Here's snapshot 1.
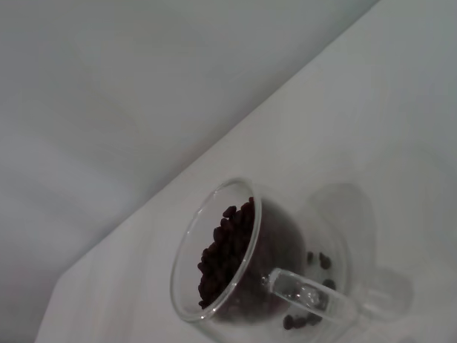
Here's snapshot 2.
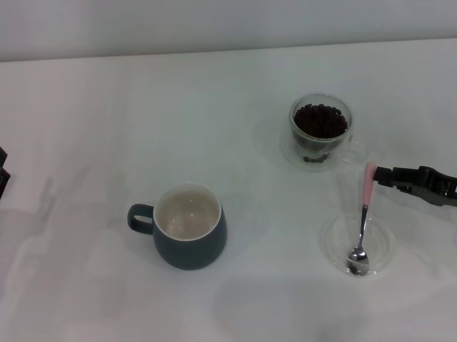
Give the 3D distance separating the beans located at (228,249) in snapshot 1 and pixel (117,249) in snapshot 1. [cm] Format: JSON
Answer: {"value_cm": 40.9}
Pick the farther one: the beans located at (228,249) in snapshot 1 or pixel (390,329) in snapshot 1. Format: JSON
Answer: {"value": "beans located at (228,249) in snapshot 1"}
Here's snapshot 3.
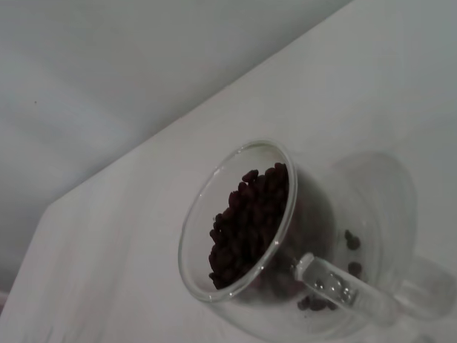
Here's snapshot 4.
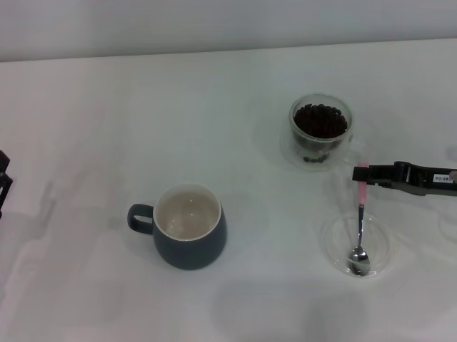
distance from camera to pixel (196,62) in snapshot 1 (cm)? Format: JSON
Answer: {"value_cm": 45.8}
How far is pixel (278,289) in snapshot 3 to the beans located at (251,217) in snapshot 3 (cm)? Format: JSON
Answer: {"value_cm": 4.9}
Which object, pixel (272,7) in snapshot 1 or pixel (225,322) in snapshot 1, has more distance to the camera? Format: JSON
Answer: {"value": "pixel (272,7) in snapshot 1"}
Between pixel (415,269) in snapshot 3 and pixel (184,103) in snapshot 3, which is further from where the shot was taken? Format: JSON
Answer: {"value": "pixel (184,103) in snapshot 3"}
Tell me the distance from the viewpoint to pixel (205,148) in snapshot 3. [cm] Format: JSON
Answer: {"value_cm": 43.7}
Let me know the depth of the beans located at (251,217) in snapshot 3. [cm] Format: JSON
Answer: {"value_cm": 23.6}
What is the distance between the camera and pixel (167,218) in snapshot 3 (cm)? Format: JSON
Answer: {"value_cm": 43.0}
